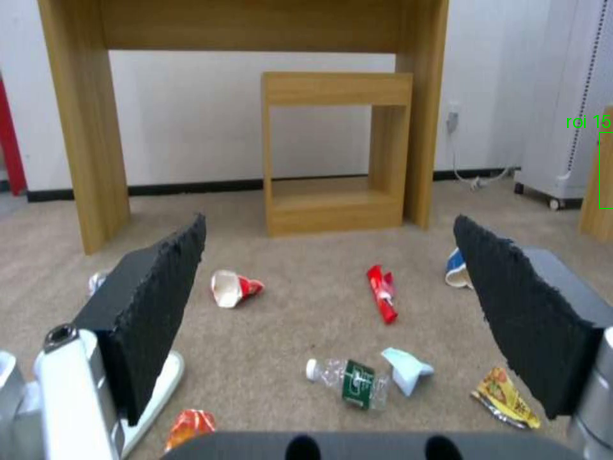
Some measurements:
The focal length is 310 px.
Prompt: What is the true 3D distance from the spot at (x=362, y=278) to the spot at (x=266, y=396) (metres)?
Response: Somewhere around 0.48 metres.

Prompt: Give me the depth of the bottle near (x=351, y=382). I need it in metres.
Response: It's 0.58 metres away.

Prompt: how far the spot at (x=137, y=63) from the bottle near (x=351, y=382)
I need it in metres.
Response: Just about 1.66 metres.

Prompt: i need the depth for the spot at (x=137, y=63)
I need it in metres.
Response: The camera is 1.59 metres from the spot at (x=137, y=63).

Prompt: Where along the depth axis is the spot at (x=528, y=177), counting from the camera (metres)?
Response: It's about 1.69 metres away.

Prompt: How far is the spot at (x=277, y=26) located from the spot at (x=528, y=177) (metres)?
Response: Around 1.49 metres, point to point.

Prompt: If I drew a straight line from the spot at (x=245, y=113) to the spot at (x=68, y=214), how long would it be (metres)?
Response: 0.97 metres or so.

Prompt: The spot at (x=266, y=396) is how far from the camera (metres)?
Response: I'd say 0.62 metres.

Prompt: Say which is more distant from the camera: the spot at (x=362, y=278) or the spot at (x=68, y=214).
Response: The spot at (x=68, y=214) is deeper.

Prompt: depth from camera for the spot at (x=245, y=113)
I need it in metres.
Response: That's 1.74 metres.

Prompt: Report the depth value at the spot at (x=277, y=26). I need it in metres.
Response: Around 1.38 metres.

